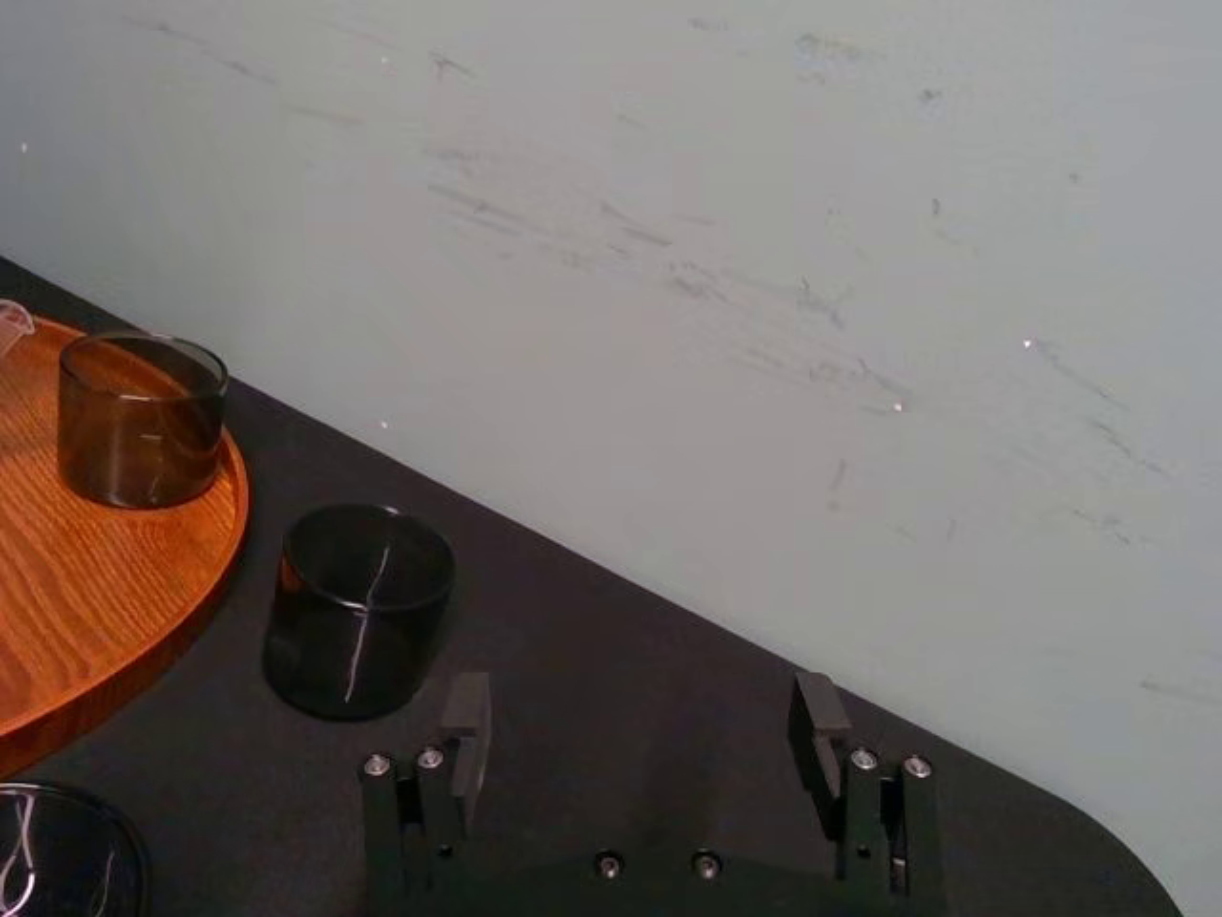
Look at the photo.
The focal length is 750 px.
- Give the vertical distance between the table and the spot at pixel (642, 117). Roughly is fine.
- Roughly 233 mm
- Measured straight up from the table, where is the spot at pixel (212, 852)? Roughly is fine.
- Roughly 0 mm
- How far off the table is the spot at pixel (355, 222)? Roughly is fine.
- Roughly 125 mm
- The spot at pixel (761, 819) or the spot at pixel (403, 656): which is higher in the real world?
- The spot at pixel (403, 656)
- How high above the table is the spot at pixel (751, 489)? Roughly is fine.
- Roughly 82 mm
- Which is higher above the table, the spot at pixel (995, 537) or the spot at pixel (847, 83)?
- The spot at pixel (847, 83)
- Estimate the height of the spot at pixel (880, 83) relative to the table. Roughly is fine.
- Roughly 281 mm
